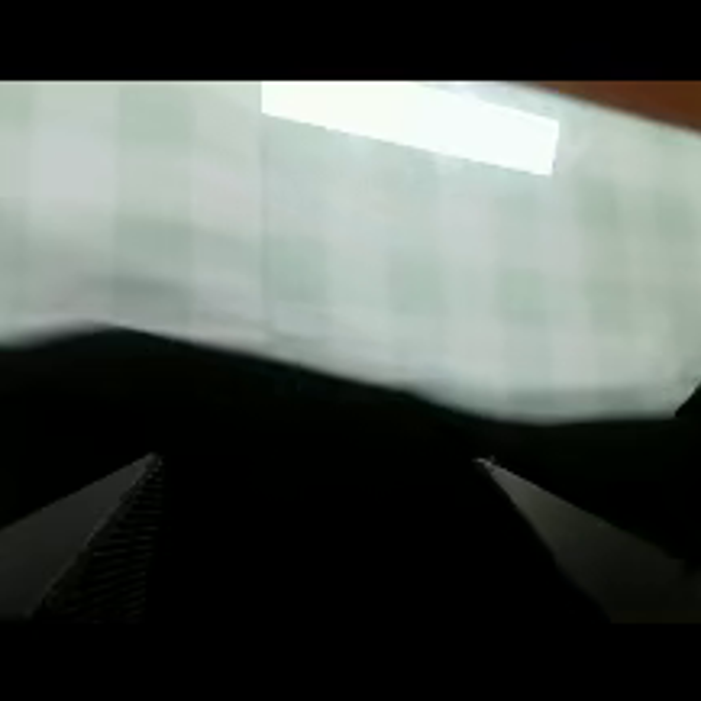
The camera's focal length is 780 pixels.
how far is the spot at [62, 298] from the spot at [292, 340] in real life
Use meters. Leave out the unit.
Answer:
0.112
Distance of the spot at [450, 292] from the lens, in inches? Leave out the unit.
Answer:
17.6
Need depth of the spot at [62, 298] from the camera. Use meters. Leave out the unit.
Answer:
0.346
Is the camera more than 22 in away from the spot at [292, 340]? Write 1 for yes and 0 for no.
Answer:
0
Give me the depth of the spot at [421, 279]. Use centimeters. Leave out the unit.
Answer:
44.0
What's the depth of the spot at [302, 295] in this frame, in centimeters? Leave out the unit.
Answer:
40.3
